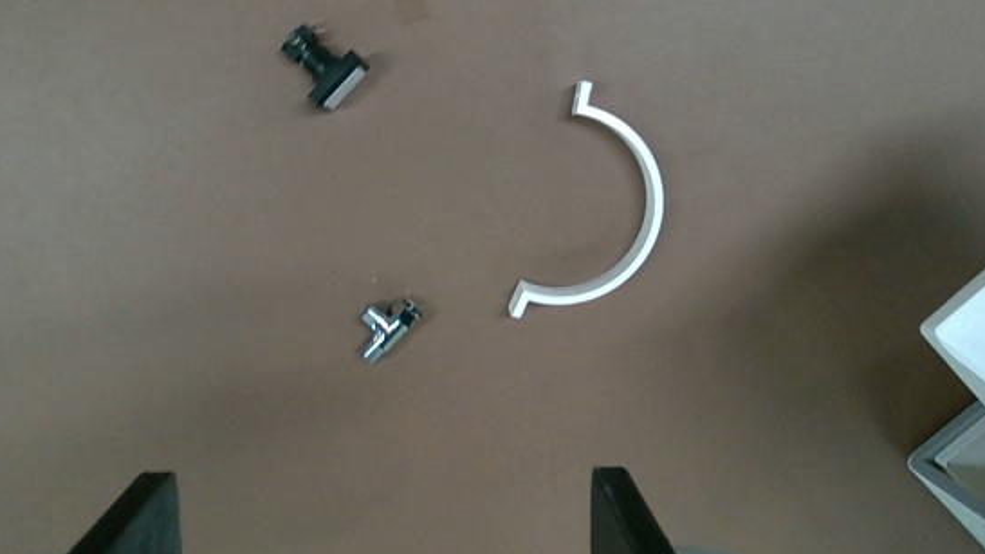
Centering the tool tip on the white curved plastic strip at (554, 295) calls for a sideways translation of 10.8 cm to the right.
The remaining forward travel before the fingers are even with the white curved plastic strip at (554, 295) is 40.0 cm.
